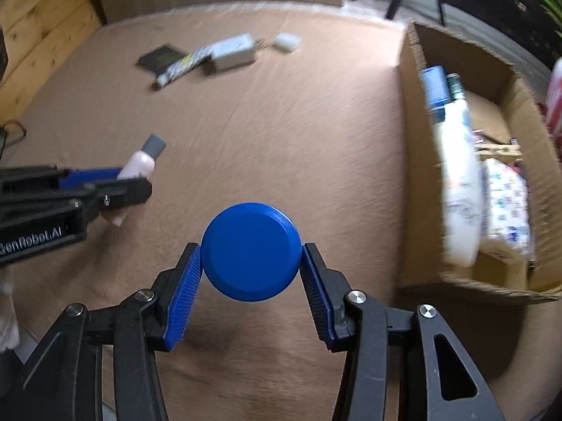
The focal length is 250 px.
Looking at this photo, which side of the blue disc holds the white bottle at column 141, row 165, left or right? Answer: left
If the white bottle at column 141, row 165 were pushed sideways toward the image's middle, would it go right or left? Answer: right
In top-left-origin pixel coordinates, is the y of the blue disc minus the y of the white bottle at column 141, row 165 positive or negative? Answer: positive
